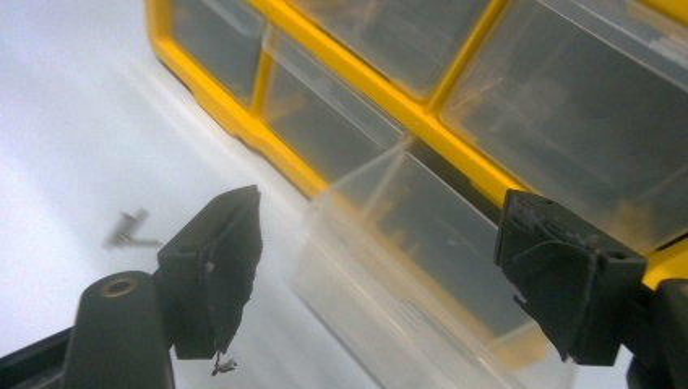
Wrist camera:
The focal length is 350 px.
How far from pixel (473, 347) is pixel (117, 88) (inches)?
13.4 in
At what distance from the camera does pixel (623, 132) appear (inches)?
5.5 in
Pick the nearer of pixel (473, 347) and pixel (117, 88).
pixel (473, 347)
